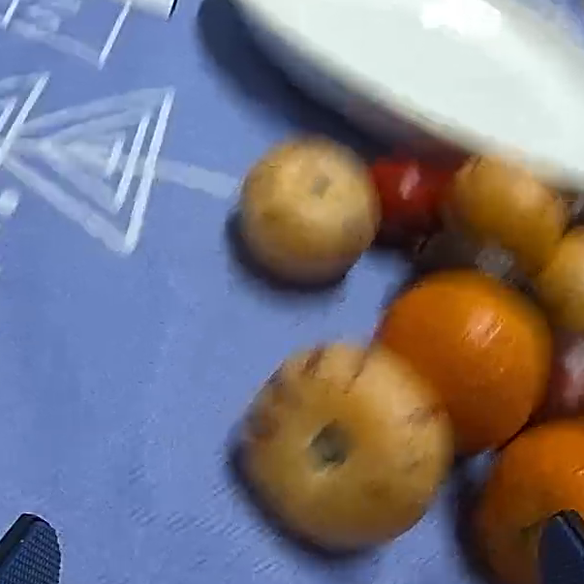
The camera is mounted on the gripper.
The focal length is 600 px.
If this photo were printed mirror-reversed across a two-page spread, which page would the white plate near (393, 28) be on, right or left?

left

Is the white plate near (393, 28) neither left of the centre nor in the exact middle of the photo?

yes

